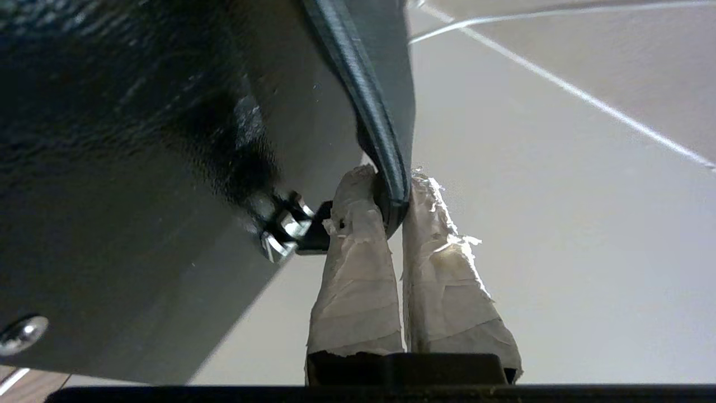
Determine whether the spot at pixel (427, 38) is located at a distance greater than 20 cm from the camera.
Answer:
Yep.
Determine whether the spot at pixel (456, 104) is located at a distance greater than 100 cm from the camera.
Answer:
Nope.
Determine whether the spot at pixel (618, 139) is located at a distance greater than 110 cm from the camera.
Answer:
Nope.
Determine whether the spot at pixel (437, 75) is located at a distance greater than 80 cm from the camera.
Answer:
Nope.
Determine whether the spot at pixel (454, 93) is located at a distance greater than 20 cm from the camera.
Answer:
Yep.
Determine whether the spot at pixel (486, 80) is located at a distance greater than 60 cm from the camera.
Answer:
Nope.
